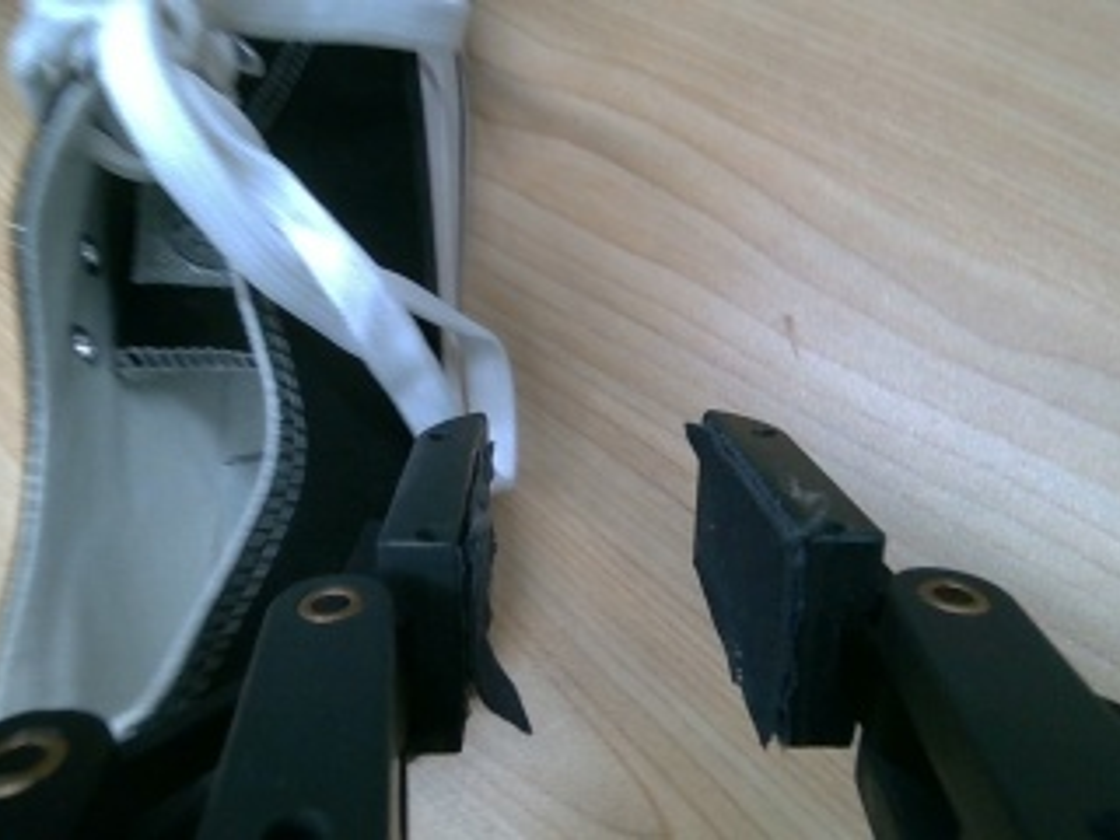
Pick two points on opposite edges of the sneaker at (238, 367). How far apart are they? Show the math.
True size ~ 8.2 cm
Endpoints: (26, 367), (505, 367)
Size in the image = 505 - 26 = 479 px
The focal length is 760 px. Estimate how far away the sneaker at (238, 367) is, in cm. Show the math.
Distance from the camera = focal length * true size / size in the image = 760 * 8.2 / 479 = 13.0 cm
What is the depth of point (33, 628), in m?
0.118
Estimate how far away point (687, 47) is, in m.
0.196
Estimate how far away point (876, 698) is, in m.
0.072
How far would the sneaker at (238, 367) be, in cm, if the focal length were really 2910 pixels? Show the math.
Distance from the camera = focal length * true size / size in the image = 2910 * 8.2 / 479 = 49.8 cm
